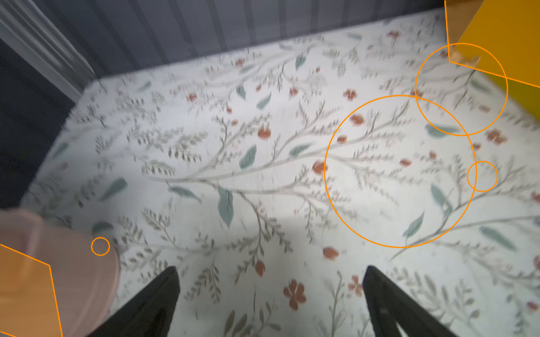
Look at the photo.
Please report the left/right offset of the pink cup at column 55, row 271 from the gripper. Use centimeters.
left 13.0 cm

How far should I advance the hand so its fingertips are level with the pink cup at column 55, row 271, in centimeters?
roughly 1.4 cm

